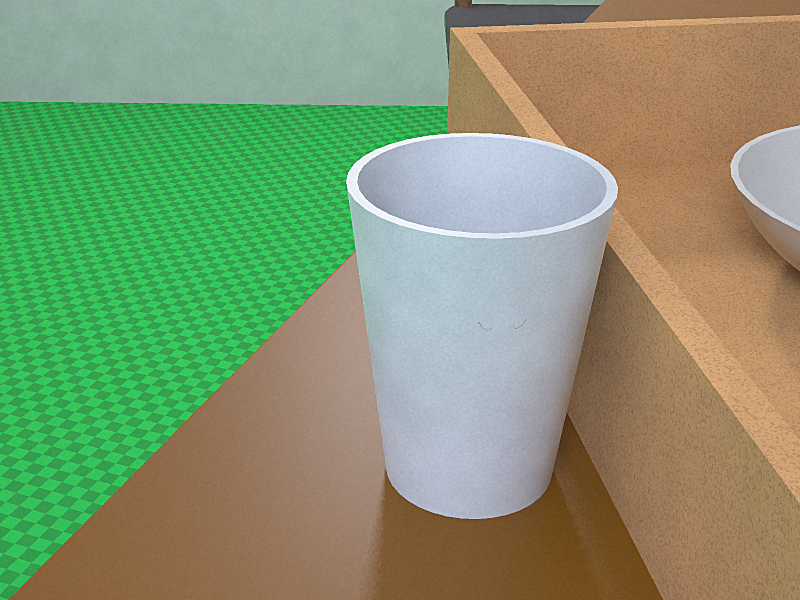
Q: distance from camera to the cup @ x=476, y=308?
(A) 0.151 meters
(B) 0.621 meters
(C) 0.306 meters
(D) 0.075 meters
A: (C) 0.306 meters
Q: Estimate the real-world distance between the cup @ x=476, y=308 and the spot at pixel x=735, y=111.
(A) 0.153 meters
(B) 0.327 meters
A: (B) 0.327 meters
Q: which is nearer, the spot at pixel x=719, y=86 or the spot at pixel x=557, y=183
(A) the spot at pixel x=719, y=86
(B) the spot at pixel x=557, y=183
A: (B) the spot at pixel x=557, y=183
Q: Using depth, how far is the spot at pixel x=220, y=177 from the spot at pixel x=754, y=471?
(A) 2.249 meters
(B) 3.863 meters
(C) 6.637 meters
A: (A) 2.249 meters
Q: For this image, is the camera closer to the spot at pixel x=754, y=471 or not, when compared with the spot at pixel x=220, y=177?
(A) No
(B) Yes
A: (B) Yes
Q: Can you tell how far the spot at pixel x=509, y=269 is from the camera?
(A) 0.300 meters
(B) 0.110 meters
(C) 0.182 meters
A: (A) 0.300 meters
